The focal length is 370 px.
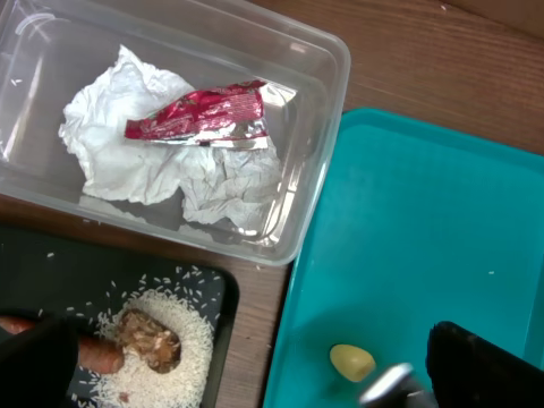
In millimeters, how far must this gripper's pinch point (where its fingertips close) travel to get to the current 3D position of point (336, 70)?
246

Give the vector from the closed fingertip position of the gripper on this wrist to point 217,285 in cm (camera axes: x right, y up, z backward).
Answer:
(-5.0, -4.8, -27.4)

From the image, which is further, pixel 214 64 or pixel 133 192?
pixel 214 64

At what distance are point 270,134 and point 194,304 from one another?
0.616 feet

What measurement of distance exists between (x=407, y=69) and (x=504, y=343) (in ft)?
1.082

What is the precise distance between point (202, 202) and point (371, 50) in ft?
0.813

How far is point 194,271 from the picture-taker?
0.364 metres

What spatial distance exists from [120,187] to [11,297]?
14.9 cm

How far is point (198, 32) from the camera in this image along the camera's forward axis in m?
0.354

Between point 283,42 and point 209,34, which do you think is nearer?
point 283,42

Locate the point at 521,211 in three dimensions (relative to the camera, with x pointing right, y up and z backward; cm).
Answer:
(28.8, -0.8, -43.5)

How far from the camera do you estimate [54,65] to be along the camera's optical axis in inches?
13.47

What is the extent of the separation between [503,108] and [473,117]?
0.042 meters

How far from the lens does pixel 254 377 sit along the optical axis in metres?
0.377

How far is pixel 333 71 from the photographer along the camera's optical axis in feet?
0.966

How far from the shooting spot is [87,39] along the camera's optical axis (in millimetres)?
348

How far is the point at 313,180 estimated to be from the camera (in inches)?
11.32

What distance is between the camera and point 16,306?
334mm

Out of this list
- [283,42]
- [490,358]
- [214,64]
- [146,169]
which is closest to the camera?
[490,358]

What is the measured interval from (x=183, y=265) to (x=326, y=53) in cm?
23.4

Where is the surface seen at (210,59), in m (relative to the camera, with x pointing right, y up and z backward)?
(-0.063, 0.146, -0.370)

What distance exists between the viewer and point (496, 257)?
0.428 m

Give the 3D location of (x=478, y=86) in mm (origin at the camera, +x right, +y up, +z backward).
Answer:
(237, 135, -432)

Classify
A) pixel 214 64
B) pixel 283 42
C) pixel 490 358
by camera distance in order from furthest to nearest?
pixel 214 64 > pixel 283 42 > pixel 490 358

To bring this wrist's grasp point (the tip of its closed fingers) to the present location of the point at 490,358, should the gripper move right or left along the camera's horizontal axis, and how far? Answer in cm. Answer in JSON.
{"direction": "right", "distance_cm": 4.9}

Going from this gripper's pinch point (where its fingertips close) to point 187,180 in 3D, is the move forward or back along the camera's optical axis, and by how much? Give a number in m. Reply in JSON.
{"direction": "forward", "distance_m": 0.248}

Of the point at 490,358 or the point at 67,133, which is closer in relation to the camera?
the point at 490,358
